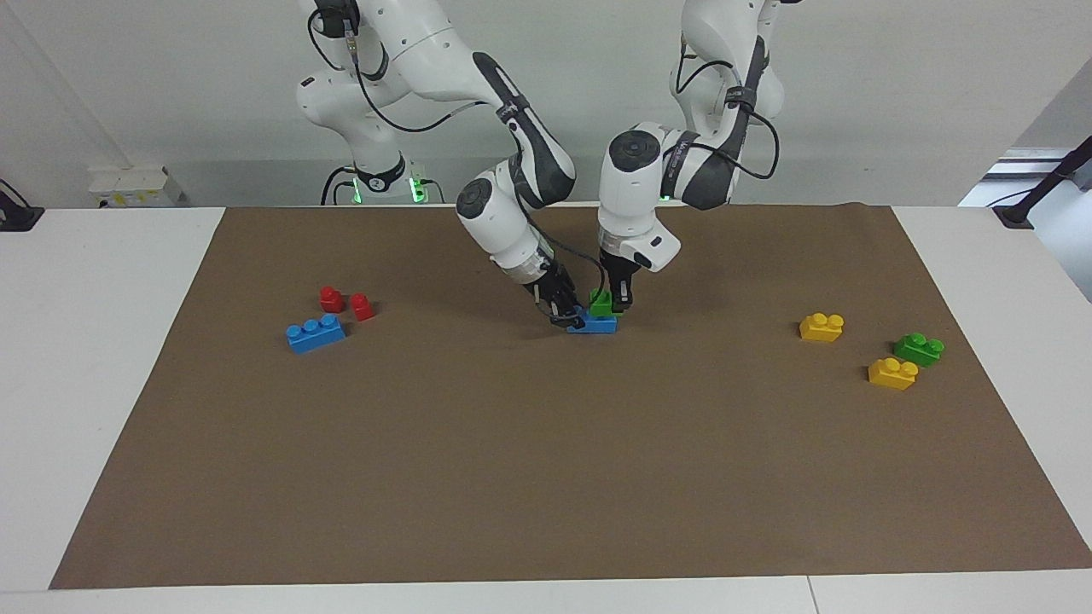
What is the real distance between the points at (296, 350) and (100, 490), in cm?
35.8
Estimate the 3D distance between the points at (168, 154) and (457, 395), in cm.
159.0
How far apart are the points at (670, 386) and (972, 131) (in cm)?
179.1
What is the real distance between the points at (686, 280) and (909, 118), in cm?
135.5
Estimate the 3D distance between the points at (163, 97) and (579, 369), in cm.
162.6
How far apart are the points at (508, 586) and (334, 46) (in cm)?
97.2
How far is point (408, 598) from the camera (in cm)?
76.7
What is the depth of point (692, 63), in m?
1.139
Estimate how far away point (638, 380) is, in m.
0.980
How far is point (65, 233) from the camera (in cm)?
116.2
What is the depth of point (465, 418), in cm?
93.1
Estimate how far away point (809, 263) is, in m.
1.151
